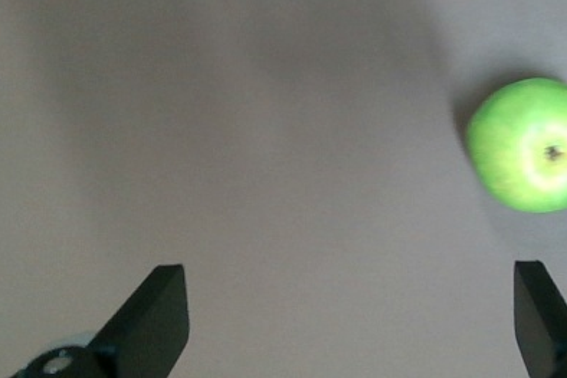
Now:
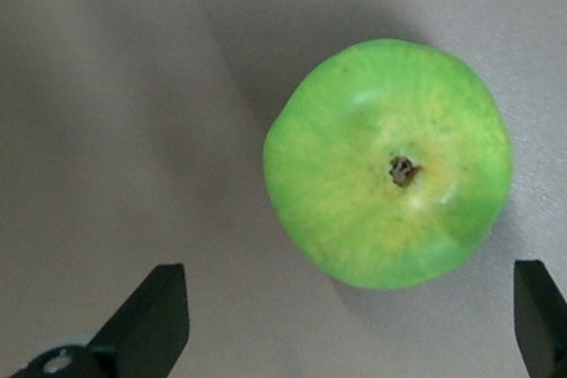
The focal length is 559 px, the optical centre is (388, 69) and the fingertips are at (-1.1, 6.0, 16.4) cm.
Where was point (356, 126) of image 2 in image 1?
[531, 128]
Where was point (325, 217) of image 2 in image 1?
[509, 171]
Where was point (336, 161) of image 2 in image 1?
[518, 144]
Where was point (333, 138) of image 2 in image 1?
[518, 132]
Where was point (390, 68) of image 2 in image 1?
[552, 100]
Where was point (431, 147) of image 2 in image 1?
out of view
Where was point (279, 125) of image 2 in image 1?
[487, 120]
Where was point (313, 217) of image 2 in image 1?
[502, 170]
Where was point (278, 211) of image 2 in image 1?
[478, 164]
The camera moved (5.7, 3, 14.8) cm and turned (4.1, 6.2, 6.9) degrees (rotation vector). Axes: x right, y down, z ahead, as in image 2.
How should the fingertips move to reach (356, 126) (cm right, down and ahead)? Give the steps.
Same point in image 1: (531, 128)
Lens distortion: small
Corrected for the turn = (531, 128) rotated by (-4.1, -6.2, -6.9) degrees = (477, 153)
Parallax in x = 477 - 356 = 121 px
Pixels from centre = 477 - 388 = 89 px
Depth = (focal length * move right - pixels from centre * move ahead) / parallax = (559 * 5.7 - 89 * 14.8) / 121 = (3186.3 - 1317.2) / 121 = 1869.1 / 121 = 15.4 cm
Right of the camera = (x - centre x) * depth / focal length = (356 - 388) * 15.4 / 559 = -0.9 cm
Down from the camera = (y - centre y) * depth / focal length = (126 - 69) * 15.4 / 559 = 1.6 cm
From the fingertips = (right, down, depth) - fingertips = (-0.9, 1.6, 15.4) - (-1.1, 6.0, 16.4) = (0.2, -4.4, -1.0) cm
Between the fingers? no
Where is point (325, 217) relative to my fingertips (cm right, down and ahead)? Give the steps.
Same point in image 1: (509, 171)
Lens distortion: small
Corrected for the turn = (509, 171) rotated by (-4.1, -6.2, -6.9) degrees = (462, 199)
Parallax in x = 462 - 325 = 137 px
Pixels from centre = 462 - 388 = 74 px
Depth = (focal length * move right - pixels from centre * move ahead) / parallax = (559 * 5.7 - 74 * 14.8) / 137 = (3186.3 - 1095.2) / 137 = 2091.1 / 137 = 15.3 cm
Right of the camera = (x - centre x) * depth / focal length = (325 - 388) * 15.3 / 559 = -1.7 cm
Down from the camera = (y - centre y) * depth / focal length = (217 - 69) * 15.3 / 559 = 4.1 cm
From the fingertips = (right, down, depth) - fingertips = (-1.7, 4.1, 15.3) - (-1.1, 6.0, 16.4) = (-0.6, -1.9, -1.1) cm
Between the fingers? no
